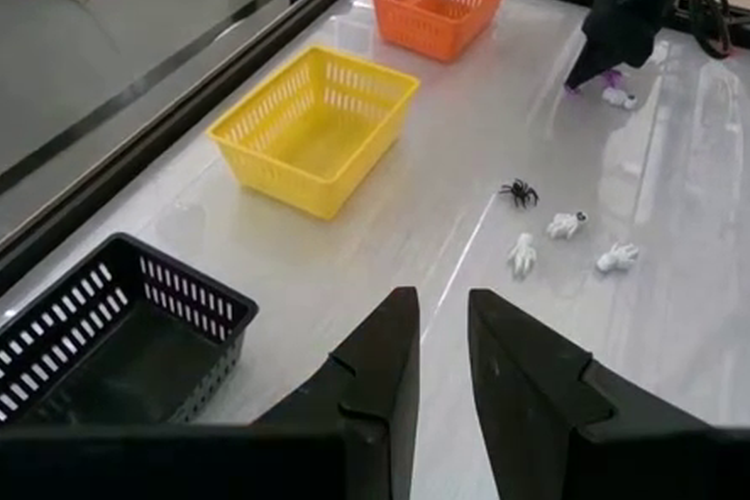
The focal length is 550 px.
Give the along-axis distance from the fingertip plane to the black basket seen at [114, 355]. Give it in centimeters. Tell me briefly.
19.6 cm or so.
Tell me the distance from the viewpoint to the yellow basket seen at [310, 129]. Give it in centimeters. Answer in a sentence.
It's about 50.3 cm away.
Find the left/right offset of the black basket seen at [114, 355] relative to the tips of the gripper. Give it in centimeters. Tell me briefly.
Just about 18.8 cm to the left.
Please say if the yellow basket seen at [310, 129] is on the left or right of the tool. Tell me briefly.
Hmm, left.
What vertical correction in the tool frame aligns the tool tip with the black basket seen at [114, 355]? Give it in centimeters. Tell me briefly.
14.3 cm down in the tool frame.
